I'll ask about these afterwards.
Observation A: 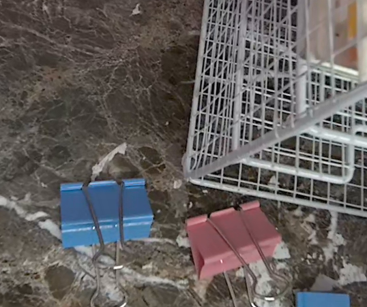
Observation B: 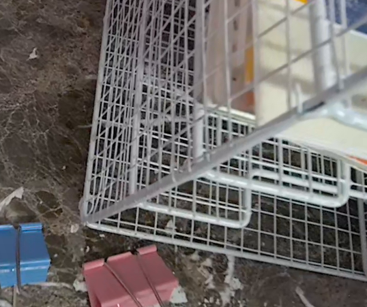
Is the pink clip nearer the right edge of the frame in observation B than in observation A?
no
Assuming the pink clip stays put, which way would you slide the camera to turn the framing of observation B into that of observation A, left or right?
left
